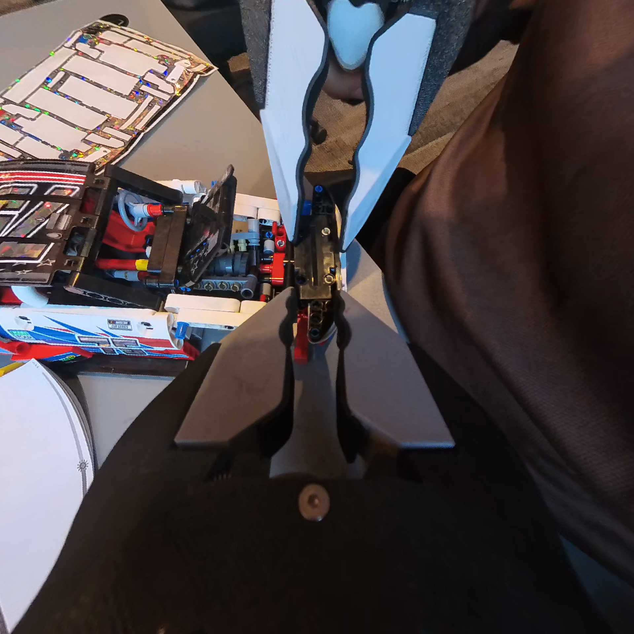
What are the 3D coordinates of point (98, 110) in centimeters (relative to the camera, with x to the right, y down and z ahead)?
(-20.8, -19.7, 25.3)

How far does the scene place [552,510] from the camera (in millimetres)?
136

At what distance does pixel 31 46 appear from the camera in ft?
0.92

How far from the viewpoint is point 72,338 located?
147 millimetres

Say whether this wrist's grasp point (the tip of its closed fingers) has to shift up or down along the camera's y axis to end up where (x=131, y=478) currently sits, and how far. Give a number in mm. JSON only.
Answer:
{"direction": "down", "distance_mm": 50}

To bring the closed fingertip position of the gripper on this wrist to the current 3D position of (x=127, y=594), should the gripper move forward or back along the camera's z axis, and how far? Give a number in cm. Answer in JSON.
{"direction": "back", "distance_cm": 11.2}

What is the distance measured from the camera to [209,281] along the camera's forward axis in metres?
0.16

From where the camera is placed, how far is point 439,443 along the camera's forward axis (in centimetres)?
6.4

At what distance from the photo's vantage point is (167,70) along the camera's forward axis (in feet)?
0.87

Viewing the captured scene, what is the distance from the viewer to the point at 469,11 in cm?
10.7

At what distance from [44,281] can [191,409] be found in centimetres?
11.0

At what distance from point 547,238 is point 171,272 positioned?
184 millimetres

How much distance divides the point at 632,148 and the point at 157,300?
0.21 meters

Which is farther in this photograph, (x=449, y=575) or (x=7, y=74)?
(x=7, y=74)

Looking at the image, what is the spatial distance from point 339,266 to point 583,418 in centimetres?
12.6

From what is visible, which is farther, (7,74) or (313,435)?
(7,74)

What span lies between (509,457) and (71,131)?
15.02 inches

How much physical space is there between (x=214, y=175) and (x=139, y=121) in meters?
0.10

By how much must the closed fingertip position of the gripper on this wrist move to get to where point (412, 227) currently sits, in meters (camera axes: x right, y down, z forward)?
(0.064, -0.045, 0.025)

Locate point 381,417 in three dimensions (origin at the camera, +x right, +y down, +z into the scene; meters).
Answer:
(0.017, 0.026, 0.069)

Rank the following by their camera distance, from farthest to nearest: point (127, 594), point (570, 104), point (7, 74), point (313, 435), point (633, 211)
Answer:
point (7, 74) → point (313, 435) → point (570, 104) → point (633, 211) → point (127, 594)

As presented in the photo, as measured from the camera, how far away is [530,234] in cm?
12.7

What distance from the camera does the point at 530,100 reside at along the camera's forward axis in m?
0.14

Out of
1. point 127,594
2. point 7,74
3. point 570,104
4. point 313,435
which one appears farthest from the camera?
point 7,74

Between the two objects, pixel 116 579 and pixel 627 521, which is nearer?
pixel 116 579

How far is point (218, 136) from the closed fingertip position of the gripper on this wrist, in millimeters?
201

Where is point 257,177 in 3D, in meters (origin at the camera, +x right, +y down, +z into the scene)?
(-0.052, -0.121, 0.231)
